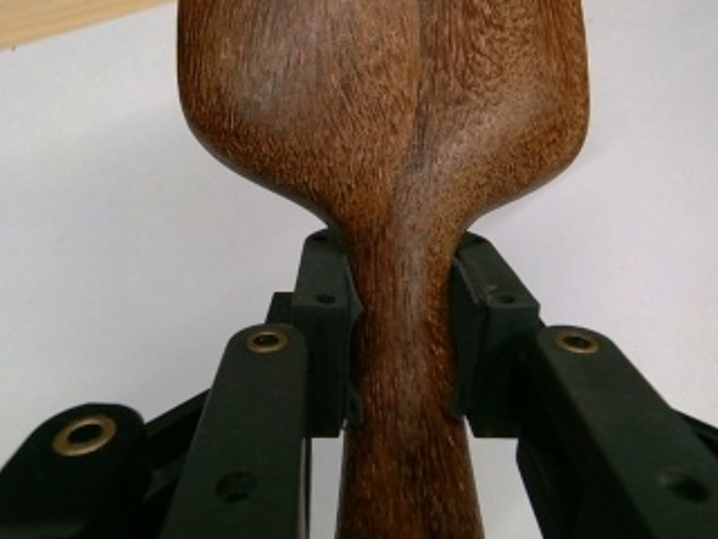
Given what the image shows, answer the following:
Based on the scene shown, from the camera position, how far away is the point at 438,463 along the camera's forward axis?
0.080m

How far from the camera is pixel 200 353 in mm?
211

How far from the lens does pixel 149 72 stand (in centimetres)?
29.2

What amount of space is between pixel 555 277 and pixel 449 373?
188mm

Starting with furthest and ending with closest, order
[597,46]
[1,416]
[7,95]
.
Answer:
[597,46] > [7,95] > [1,416]

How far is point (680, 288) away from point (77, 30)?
0.387 metres

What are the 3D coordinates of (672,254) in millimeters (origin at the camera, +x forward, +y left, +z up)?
(270, -175, 8)

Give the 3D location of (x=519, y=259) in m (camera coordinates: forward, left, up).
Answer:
(0.256, -0.085, 0.005)

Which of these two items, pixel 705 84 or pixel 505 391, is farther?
pixel 705 84

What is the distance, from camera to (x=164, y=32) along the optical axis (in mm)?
312

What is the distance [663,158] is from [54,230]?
1.156 ft

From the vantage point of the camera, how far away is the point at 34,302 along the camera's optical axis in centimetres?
21.3

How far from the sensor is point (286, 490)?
5.0 cm

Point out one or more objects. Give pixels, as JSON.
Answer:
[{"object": "grainy wooden hairbrush", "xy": [391, 135]}]

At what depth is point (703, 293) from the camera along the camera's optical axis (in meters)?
0.260

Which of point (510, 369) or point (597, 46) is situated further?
point (597, 46)

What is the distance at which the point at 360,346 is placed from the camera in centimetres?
8.8

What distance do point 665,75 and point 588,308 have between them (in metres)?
0.223
